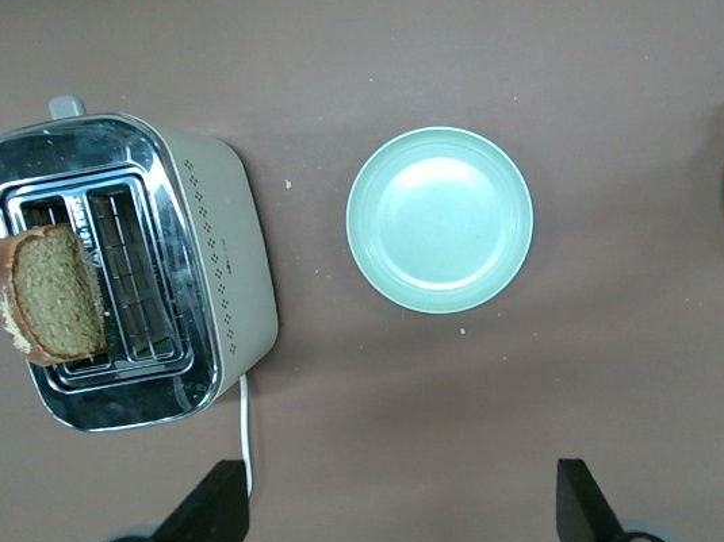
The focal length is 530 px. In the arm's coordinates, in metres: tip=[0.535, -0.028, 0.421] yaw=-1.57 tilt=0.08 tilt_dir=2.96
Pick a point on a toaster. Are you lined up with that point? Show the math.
Toaster: at (203, 254)
Spot straight below the gripper: (433, 265)
Error right in the image ≈ -0.180 m
Error up in the image ≈ 0.036 m
Image right, in the arm's axes = (cos(yaw), sin(yaw)) = (cos(-1.57), sin(-1.57)) = (0.001, -1.000)
Image up, in the arm's axes = (-sin(yaw), cos(yaw)) = (1.000, 0.001)
Move = error right × image right + error up × image up = -0.180 × (0.001, -1.000) + 0.036 × (1.000, 0.001) = (0.036, 0.180) m
Goal = tip + move = (0.535, -0.028) + (0.036, 0.180) = (0.571, 0.152) m
Distance to move = √(0.036² + 0.180²) = 0.184 m
Lined up (within 0.02 m)? 0.184 ≥ 0.02, so no
